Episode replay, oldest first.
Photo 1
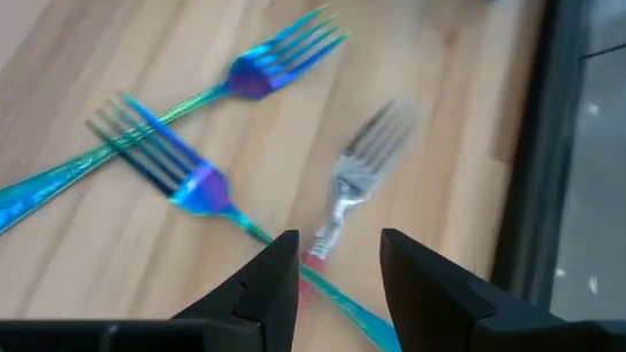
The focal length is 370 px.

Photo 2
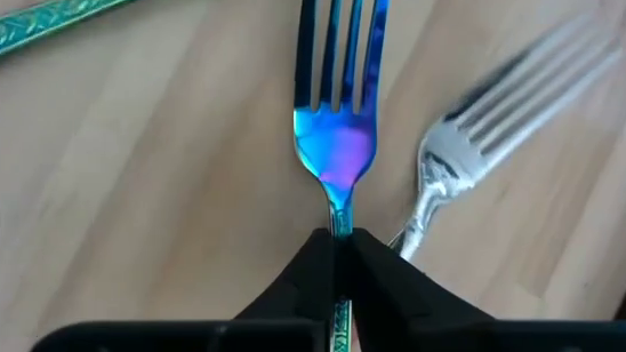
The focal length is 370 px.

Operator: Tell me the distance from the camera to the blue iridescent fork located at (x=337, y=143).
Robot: 106 mm
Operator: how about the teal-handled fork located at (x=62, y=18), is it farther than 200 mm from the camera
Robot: nope
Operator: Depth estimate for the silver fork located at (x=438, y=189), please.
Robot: 122 mm
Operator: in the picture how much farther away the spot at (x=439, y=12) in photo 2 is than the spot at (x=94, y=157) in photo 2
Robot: 24 mm
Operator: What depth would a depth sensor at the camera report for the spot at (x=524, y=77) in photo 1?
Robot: 263 mm
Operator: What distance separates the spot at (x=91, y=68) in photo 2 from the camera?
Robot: 93 mm
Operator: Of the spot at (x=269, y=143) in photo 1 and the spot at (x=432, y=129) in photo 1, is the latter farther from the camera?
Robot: yep
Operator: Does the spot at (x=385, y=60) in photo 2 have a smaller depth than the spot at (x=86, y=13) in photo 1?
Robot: yep
